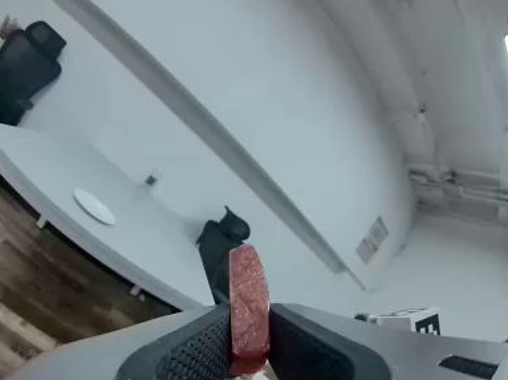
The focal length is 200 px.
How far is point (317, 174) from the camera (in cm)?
171.7
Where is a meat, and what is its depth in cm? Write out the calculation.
Position in the image: (247, 305)
Opposite edges: (229, 310), (268, 309)
Size in the image = sqrt((268 - 229)^2 + (310 - 309)^2) = 39 px
True size ≈ 2.1 cm
Distance from the camera = focal length * true size / size in the image = 200 * 2.1 / 39 = 10.8 cm
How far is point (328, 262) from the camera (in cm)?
222.2
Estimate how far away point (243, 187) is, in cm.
165.6
